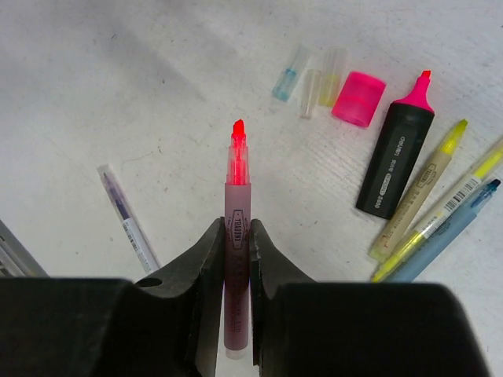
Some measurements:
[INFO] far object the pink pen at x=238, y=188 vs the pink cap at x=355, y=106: the pink cap
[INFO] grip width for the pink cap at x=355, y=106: 25 millimeters
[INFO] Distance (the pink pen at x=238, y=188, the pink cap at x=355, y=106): 120 millimeters
